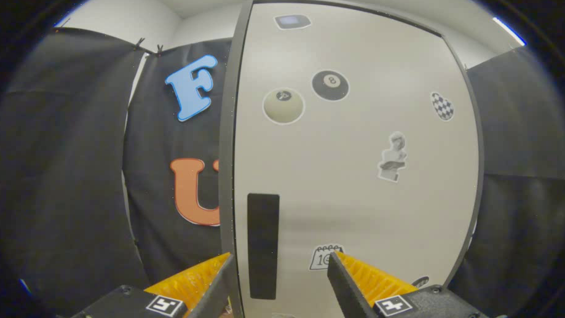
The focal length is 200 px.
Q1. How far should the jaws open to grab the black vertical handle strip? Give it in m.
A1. 0.034 meters

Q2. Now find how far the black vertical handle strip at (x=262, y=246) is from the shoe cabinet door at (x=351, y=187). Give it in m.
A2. 0.123 meters

